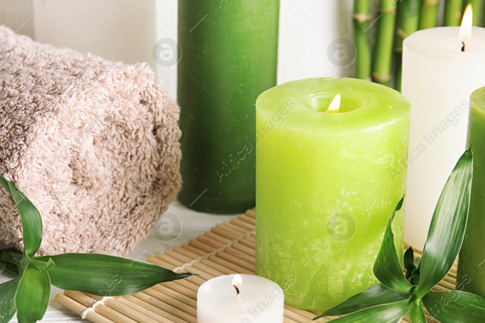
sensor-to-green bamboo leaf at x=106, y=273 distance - 21 inches
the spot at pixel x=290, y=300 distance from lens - 21 inches
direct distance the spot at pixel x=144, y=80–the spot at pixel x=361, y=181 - 5 inches
